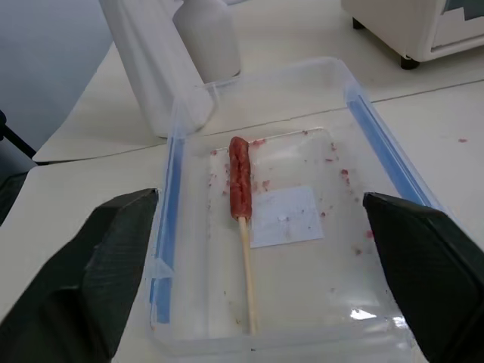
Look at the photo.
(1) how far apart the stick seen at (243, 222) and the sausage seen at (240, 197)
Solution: 2.2 cm.
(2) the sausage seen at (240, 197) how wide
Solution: 1.7 cm.
